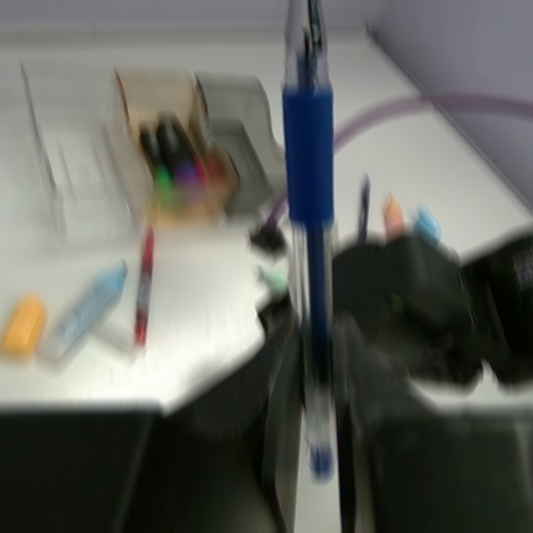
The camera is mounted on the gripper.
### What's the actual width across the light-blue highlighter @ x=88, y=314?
Around 24 millimeters across.

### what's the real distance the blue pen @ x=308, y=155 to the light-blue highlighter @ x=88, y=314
359 millimeters or so.

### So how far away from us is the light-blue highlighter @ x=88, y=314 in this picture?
It's 392 millimeters away.

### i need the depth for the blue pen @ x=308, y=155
The camera is 97 millimeters from the blue pen @ x=308, y=155.

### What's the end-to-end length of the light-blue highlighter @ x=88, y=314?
That's around 102 millimeters.

